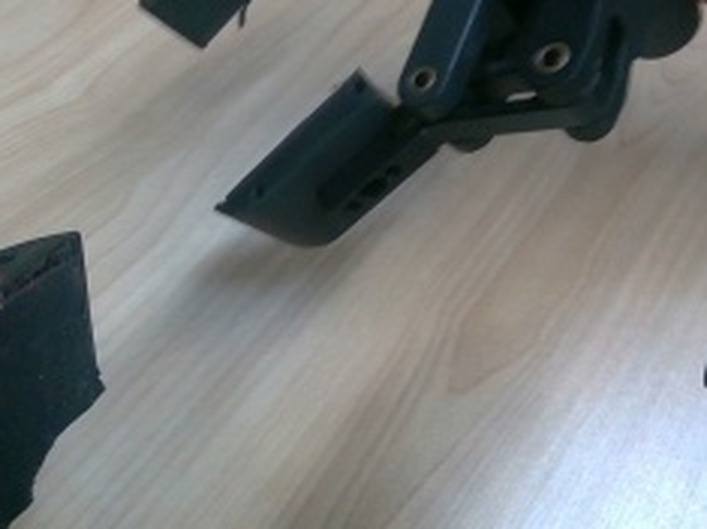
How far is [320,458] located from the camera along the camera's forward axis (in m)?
0.19

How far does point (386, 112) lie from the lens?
0.12 metres

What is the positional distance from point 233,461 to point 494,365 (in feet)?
0.28

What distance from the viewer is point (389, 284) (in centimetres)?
22.1

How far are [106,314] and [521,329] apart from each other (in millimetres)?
134

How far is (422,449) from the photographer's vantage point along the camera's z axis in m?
0.19

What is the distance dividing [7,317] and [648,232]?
0.737 ft

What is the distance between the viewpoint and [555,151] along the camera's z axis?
256mm

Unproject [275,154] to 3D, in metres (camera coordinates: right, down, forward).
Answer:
(-0.015, -0.022, 0.128)

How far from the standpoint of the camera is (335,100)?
12.4 cm

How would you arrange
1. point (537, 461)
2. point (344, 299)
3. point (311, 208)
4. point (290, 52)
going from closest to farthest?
point (311, 208), point (537, 461), point (344, 299), point (290, 52)

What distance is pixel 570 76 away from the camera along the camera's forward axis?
10.8 cm

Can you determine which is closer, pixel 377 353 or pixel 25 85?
pixel 377 353

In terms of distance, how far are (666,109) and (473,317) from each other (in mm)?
134

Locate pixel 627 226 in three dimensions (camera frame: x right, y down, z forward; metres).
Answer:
(0.100, -0.014, 0.241)

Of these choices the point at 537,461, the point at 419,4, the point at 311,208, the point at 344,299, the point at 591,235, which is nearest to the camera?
the point at 311,208

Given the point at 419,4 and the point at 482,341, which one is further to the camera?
the point at 419,4

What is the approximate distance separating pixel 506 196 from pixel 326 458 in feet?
0.38

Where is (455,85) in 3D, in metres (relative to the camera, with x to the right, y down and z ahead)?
(0.018, -0.032, 0.115)

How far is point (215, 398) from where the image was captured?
0.20 metres

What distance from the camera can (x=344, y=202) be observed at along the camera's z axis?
0.425 ft

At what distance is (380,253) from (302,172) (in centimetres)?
10.4

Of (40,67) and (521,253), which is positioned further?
(40,67)
